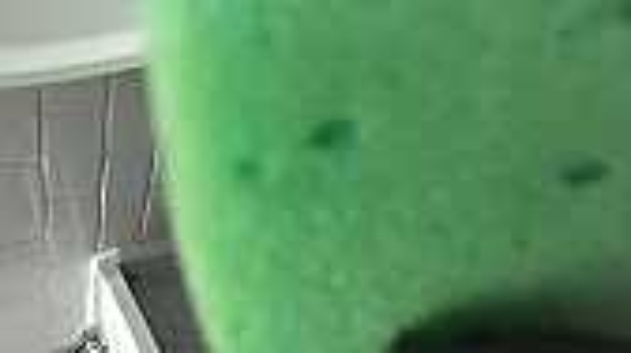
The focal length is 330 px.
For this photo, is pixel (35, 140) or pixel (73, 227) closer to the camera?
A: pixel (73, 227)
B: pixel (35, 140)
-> B: pixel (35, 140)
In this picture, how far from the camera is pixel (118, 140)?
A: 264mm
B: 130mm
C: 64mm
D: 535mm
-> D: 535mm
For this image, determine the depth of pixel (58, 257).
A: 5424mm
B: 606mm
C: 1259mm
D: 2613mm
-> B: 606mm
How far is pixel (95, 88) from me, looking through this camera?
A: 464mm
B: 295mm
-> A: 464mm
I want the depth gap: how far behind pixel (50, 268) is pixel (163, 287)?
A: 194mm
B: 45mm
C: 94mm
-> A: 194mm
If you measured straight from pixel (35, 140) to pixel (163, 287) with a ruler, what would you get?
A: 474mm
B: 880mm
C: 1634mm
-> A: 474mm
